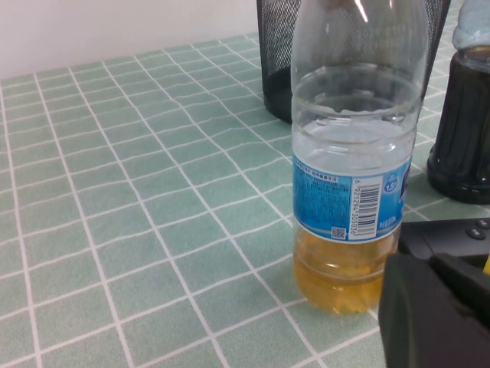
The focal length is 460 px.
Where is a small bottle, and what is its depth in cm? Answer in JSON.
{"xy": [360, 51], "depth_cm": 20.9}
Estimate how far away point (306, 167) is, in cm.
24.4
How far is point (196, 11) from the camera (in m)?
0.737
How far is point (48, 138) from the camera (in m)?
0.507
